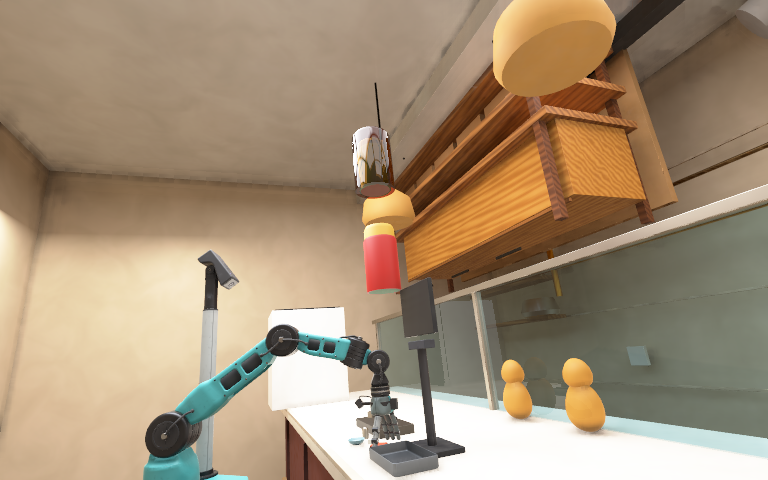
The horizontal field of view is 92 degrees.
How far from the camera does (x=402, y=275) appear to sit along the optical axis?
464.2 centimetres

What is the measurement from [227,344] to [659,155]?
3.930 m

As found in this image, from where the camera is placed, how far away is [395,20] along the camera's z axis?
7.805 feet

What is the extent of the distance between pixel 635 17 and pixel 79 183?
493.5 cm

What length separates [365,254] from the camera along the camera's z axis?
1302 mm

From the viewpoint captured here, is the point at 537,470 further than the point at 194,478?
No

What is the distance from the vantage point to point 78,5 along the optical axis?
2.097 m

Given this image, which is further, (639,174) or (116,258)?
(116,258)

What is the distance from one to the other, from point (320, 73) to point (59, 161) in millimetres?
2789

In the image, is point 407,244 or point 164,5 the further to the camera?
point 407,244

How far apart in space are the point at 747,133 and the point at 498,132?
5.155 ft

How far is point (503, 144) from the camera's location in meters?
2.400

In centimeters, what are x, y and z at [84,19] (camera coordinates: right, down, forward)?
(-175.0, -128.9, 218.2)

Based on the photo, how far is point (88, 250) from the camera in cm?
360.6

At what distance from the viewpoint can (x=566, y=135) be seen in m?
2.101

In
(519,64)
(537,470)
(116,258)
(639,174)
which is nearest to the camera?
(537,470)

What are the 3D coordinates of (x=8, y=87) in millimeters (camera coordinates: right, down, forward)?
(-2642, -1073, 2626)

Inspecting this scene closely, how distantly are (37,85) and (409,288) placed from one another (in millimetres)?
3152

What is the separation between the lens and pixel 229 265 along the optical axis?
13.110 ft

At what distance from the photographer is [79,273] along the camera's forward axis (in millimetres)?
3526

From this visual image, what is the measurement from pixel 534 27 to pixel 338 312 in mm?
2008

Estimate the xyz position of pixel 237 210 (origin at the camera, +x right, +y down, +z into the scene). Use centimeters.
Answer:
(-164.9, -33.2, 420.0)

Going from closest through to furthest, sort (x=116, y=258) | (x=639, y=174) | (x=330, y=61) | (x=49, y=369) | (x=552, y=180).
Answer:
(x=552, y=180) < (x=639, y=174) < (x=330, y=61) < (x=49, y=369) < (x=116, y=258)
